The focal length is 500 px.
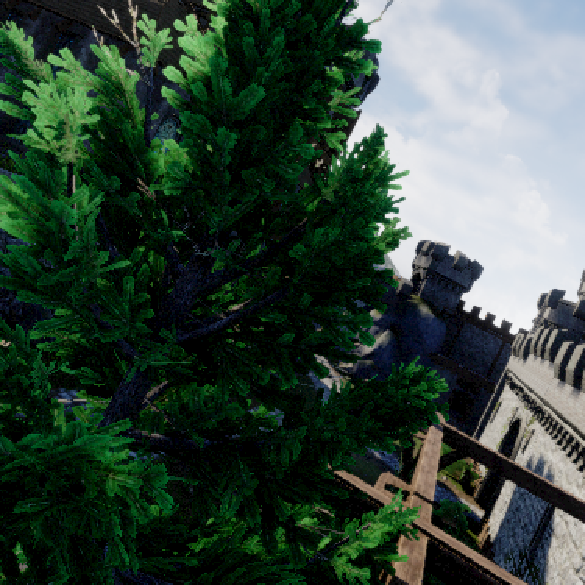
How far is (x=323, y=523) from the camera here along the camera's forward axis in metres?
4.65

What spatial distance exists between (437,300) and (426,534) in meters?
56.1

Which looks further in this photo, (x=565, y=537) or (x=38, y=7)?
(x=38, y=7)

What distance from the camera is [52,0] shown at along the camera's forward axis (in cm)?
2010

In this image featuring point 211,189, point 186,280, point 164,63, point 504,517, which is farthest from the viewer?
point 504,517

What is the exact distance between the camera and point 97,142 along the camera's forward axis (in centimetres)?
265

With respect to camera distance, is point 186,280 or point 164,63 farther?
point 164,63

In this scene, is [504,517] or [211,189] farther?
[504,517]

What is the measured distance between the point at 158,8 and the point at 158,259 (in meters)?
20.2

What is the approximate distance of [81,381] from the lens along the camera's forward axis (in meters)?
3.57

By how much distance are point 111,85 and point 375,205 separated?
1675mm

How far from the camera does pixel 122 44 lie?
19142mm

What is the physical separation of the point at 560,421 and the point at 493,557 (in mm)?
7648

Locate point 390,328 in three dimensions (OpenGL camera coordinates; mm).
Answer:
(11206, -3742, -55678)

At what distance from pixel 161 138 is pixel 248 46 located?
2167 centimetres

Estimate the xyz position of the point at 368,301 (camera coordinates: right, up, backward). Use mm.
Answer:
(492, -44, -3121)

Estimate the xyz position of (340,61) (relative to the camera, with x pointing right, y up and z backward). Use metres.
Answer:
(0.28, 1.30, -2.65)

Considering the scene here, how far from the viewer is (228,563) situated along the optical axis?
2.46m

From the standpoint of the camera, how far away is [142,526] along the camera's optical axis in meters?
2.06

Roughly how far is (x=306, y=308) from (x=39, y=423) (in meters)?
1.34

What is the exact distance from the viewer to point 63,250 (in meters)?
1.86

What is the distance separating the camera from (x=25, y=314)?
1807cm

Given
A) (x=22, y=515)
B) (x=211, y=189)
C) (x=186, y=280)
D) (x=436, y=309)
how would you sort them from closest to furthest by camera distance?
(x=22, y=515) < (x=211, y=189) < (x=186, y=280) < (x=436, y=309)
